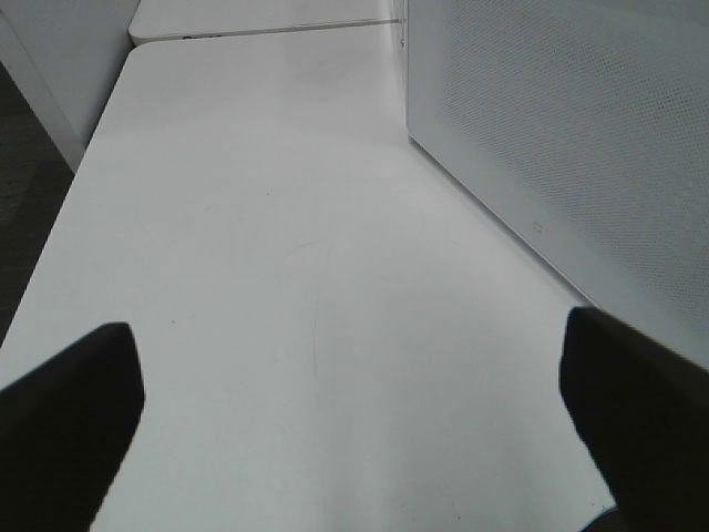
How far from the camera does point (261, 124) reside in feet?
1.925

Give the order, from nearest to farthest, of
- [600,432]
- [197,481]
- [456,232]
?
1. [600,432]
2. [197,481]
3. [456,232]

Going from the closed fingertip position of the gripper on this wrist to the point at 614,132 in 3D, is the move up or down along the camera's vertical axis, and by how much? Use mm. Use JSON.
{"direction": "up", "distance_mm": 94}

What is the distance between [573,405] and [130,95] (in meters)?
0.638

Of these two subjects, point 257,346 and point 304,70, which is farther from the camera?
point 304,70

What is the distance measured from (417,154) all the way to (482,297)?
0.175m

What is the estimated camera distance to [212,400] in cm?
39.1

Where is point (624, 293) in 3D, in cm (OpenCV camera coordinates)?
(18.3, 3.4, 37.0)

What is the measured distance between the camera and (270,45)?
2.247ft

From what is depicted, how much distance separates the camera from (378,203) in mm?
500

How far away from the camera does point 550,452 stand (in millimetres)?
350

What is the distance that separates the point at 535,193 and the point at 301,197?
0.694 feet

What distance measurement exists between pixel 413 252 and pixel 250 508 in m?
0.228

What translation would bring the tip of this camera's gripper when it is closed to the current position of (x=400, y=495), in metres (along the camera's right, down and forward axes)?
(0.030, 0.125, 0.220)

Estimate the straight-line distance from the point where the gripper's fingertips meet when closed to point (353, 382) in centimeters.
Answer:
27.9

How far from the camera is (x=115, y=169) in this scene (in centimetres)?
56.0

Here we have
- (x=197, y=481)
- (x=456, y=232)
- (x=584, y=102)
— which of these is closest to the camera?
(x=584, y=102)

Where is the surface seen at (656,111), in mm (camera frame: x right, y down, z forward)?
(158, -68, 286)

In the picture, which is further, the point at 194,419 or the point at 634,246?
the point at 194,419

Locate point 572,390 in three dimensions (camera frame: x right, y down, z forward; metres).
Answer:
(0.048, 0.032, 0.119)

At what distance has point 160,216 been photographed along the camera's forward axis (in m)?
0.511

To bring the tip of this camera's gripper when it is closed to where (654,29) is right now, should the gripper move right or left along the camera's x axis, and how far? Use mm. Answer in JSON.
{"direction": "right", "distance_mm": 146}

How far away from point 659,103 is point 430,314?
212 millimetres

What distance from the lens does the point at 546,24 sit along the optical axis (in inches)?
12.82

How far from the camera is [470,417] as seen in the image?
36.9 cm

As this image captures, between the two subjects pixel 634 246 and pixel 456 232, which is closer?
pixel 634 246

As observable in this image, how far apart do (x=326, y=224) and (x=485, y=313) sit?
0.160m
